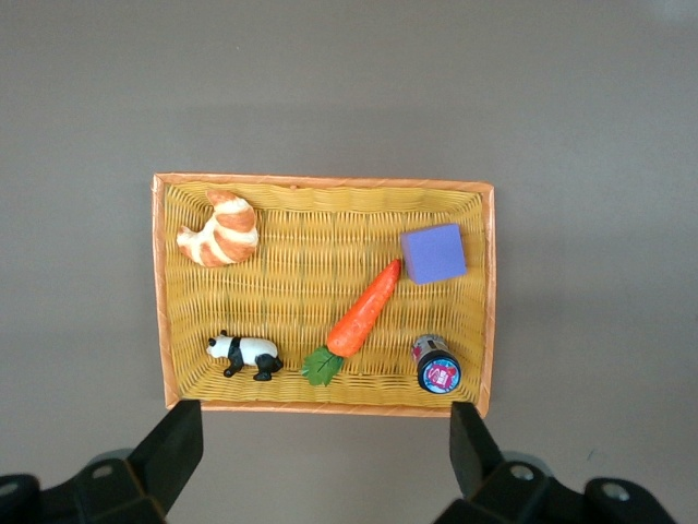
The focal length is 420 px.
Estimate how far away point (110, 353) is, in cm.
56.6
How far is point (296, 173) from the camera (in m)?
0.543
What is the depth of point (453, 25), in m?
0.525
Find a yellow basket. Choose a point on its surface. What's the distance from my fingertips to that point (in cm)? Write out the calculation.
Where the fingertips would meet: at (325, 426), depth ≈ 16.4 cm
Yellow basket: at (331, 231), depth ≈ 54.7 cm
Forward = object depth − fingertip depth = 54.7 − 16.4 = 38.3 cm
Right of the fingertips ≈ -1.7 cm
Down from the fingertips ≈ -10.7 cm
Straight-line distance = √(forward² + right² + down²) = √(38.3² + (-1.7)² + (-10.7)²) = 39.8 cm
